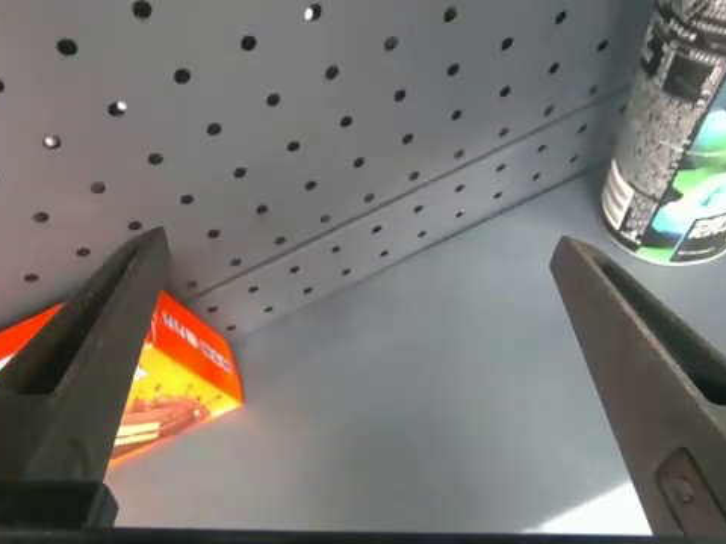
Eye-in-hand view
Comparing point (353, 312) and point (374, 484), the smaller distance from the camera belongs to point (374, 484).
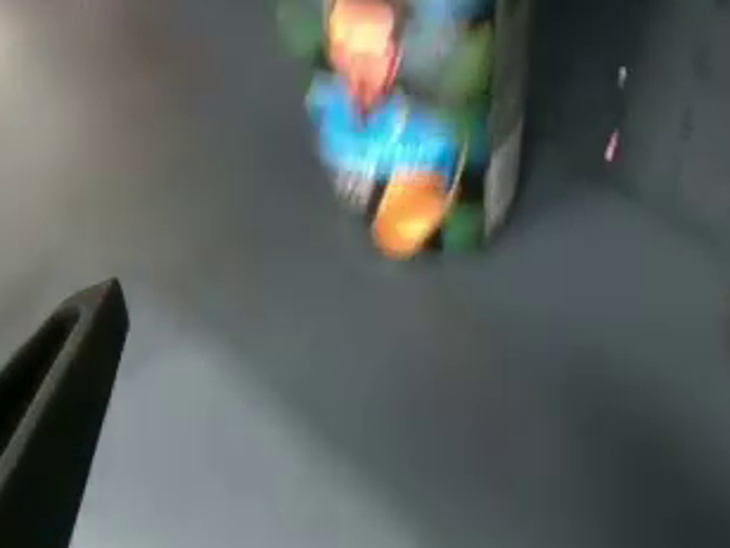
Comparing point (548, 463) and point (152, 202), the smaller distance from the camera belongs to point (548, 463).
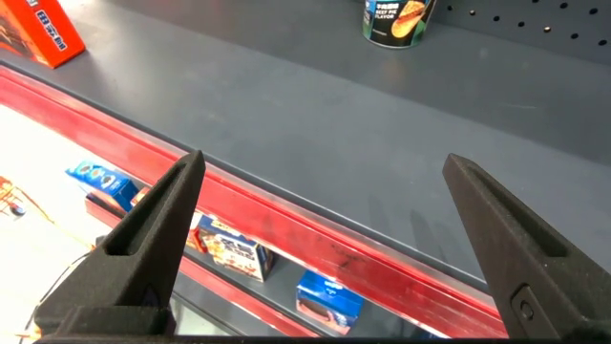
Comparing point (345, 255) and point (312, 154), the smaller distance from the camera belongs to point (345, 255).
